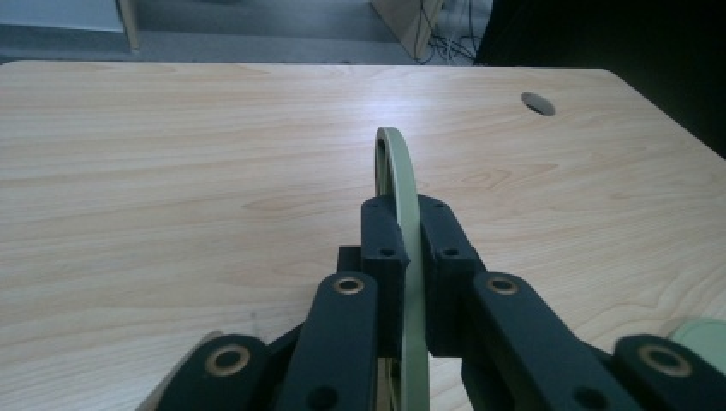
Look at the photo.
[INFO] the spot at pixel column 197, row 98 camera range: 0.33 meters.
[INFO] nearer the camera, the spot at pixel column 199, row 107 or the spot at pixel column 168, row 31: The spot at pixel column 199, row 107.
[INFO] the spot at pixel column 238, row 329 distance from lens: 0.21 meters.
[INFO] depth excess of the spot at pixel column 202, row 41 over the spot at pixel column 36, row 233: 1.17 meters.
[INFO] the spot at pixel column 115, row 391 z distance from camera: 0.18 meters.
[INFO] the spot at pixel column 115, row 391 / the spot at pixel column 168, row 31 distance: 1.53 meters.
